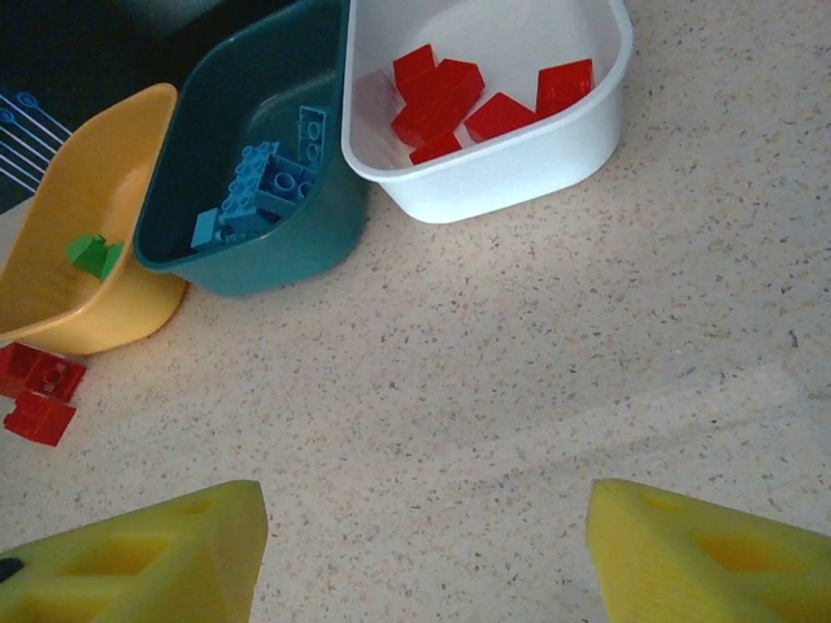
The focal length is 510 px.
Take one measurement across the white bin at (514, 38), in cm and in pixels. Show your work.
True size ≈ 16.0 cm
Edges: (344, 111), (622, 111)
Size in pixels = 622 - 344 = 278 px
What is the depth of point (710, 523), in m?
0.071
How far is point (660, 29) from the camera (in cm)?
32.2
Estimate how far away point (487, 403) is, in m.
0.260
